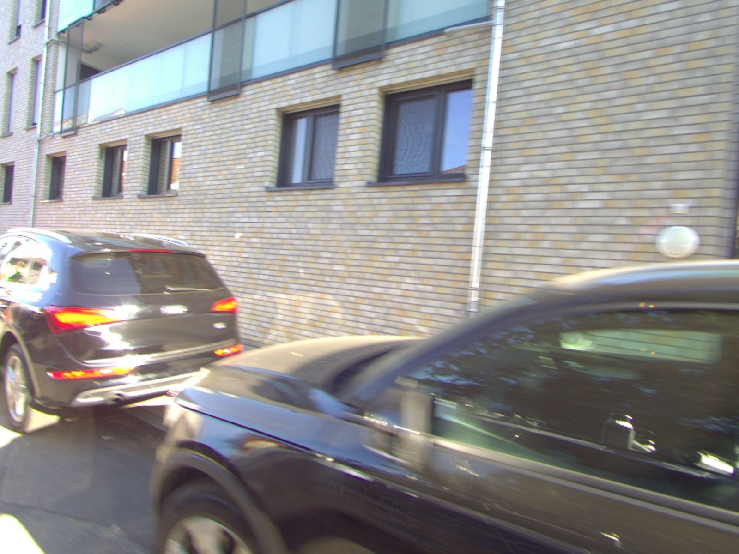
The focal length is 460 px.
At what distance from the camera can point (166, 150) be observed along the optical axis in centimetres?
959

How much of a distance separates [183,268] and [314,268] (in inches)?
88.9

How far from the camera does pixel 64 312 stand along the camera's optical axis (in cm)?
344

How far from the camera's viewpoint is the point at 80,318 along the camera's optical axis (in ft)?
11.5

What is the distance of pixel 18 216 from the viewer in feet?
45.0

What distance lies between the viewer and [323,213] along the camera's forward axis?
6641 mm

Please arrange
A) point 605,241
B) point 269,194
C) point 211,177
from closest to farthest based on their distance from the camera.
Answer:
point 605,241, point 269,194, point 211,177

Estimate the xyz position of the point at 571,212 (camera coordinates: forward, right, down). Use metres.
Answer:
(4.65, 2.05, -0.63)

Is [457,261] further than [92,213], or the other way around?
[92,213]

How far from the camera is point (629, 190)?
4372 millimetres

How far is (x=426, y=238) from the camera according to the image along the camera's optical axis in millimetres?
5594

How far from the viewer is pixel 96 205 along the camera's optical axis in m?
10.8

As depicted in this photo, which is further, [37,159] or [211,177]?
[37,159]

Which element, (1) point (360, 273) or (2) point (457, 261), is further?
(1) point (360, 273)

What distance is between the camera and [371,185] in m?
6.04

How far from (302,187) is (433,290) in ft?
9.65

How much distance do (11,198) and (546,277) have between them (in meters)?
16.9

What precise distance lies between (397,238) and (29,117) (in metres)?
13.8

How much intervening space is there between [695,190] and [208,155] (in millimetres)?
7380

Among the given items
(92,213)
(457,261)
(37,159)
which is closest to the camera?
(457,261)

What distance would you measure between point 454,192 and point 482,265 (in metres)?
0.92

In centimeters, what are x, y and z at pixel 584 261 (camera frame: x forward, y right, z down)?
(457, 216, -15)

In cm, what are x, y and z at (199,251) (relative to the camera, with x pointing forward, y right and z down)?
(831, -309, -44)
